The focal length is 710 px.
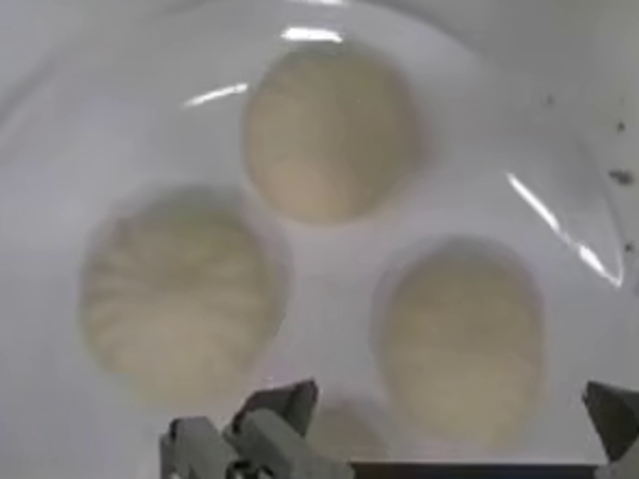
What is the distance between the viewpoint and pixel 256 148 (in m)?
0.328

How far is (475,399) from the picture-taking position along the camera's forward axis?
32.7cm

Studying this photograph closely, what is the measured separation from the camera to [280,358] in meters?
0.324

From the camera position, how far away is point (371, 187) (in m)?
0.331

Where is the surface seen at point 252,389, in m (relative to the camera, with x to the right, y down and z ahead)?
(-0.028, 0.066, 0.323)

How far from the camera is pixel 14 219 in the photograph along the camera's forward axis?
317 mm

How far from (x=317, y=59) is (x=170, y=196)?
3.51 inches

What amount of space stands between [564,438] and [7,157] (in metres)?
0.277

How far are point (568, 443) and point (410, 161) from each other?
153 mm

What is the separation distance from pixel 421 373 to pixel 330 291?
0.187 ft

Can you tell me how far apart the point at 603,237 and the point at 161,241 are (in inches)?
8.12

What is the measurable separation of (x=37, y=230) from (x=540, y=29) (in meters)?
0.255

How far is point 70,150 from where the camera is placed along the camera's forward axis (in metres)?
0.320

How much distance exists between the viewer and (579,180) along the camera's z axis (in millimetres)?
327

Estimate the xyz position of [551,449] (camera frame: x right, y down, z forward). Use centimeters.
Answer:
(11.0, 10.0, 32.5)

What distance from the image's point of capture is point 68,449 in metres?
0.316

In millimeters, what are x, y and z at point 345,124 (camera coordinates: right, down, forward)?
(13, -53, 326)

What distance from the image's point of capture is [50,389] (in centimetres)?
31.7
